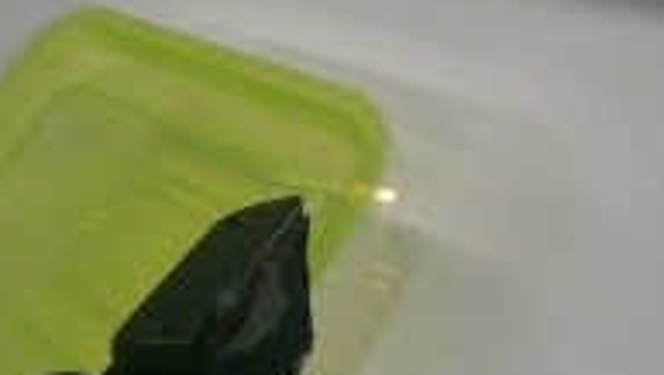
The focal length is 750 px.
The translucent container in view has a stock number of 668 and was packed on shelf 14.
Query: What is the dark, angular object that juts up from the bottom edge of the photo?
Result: It is a finger of the gripper.
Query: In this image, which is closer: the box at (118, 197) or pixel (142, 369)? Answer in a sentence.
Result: Pretty sure it's pixel (142, 369).
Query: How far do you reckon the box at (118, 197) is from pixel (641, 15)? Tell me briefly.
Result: Close to 18.1 centimetres.
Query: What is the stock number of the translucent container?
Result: It is 668.
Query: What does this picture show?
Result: A black gripper finger is in front of a see-through plastic container with a lime-green lid on a pale surface, all slightly blurry.
